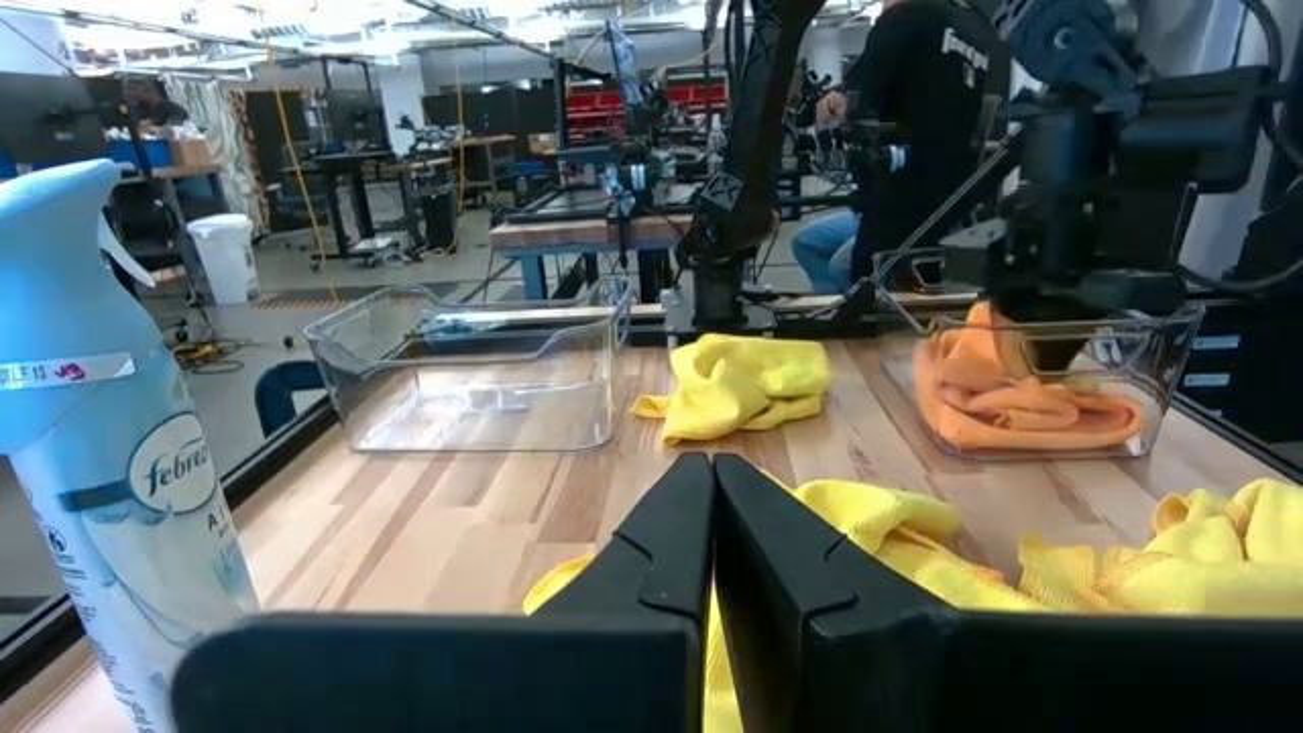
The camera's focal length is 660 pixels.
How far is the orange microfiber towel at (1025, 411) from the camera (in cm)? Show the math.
True span ≈ 13.3 cm
Endpoints: (923, 343), (1082, 449)
Span in pixels = √((1082 − 923)² + (449 − 343)²) = 191 px
Depth = focal length × true span / span in pixels = 660 × 13.3 / 191 = 46.0 cm
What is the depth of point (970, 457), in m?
0.484
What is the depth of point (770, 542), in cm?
7.3
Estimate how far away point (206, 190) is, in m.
3.947
